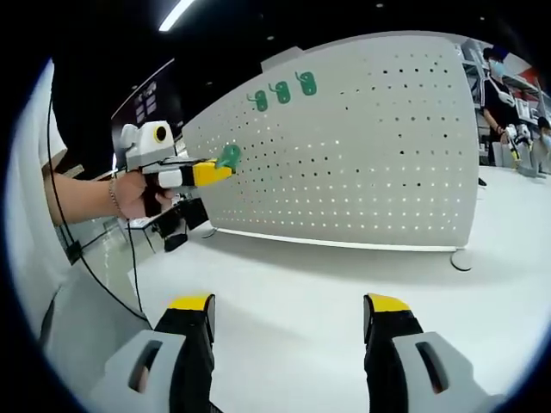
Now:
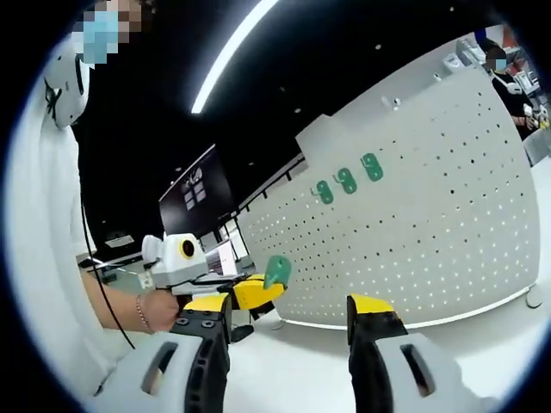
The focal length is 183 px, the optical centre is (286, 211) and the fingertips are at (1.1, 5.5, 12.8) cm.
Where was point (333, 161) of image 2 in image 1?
[274, 75]
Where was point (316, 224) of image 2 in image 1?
[249, 129]
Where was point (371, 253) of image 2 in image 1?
[295, 161]
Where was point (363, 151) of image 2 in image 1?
[303, 70]
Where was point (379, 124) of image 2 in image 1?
[328, 49]
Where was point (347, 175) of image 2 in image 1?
[283, 87]
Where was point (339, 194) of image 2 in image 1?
[273, 103]
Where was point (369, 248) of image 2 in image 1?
[296, 157]
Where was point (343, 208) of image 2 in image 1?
[275, 116]
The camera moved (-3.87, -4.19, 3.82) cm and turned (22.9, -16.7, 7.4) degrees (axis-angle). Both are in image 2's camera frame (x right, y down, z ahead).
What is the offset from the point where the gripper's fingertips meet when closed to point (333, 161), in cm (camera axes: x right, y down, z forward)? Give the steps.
Match in image 1: (274, 75)
Lens distortion: too large to triangulate
Estimated depth: about 30.6 cm
Right of the camera: about 8.4 cm
Down from the camera: about -8.8 cm
Offset = (right, down, depth) - fingertips = (8.4, -8.8, 30.6) - (1.1, 5.5, 12.8) = (7.3, -14.3, 17.8) cm
Between the fingers? no
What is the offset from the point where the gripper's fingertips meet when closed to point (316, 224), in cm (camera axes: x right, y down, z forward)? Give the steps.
Match in image 1: (249, 129)
Lens distortion: too large to triangulate
Estimated depth: about 36.2 cm
Right of the camera: about 6.1 cm
Down from the camera: about 2.6 cm
Offset = (right, down, depth) - fingertips = (6.1, 2.6, 36.2) - (1.1, 5.5, 12.8) = (5.0, -2.9, 23.4) cm
Between the fingers? no
